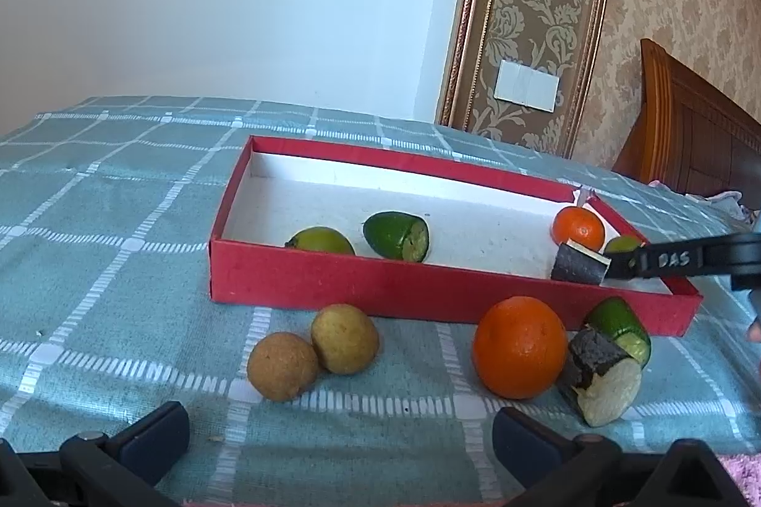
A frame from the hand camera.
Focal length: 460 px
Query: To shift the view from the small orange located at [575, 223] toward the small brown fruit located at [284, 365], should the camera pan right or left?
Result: left
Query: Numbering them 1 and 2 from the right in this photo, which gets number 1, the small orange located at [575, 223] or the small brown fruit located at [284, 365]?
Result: the small orange
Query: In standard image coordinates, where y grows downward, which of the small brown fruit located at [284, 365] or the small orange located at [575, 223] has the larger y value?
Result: the small brown fruit
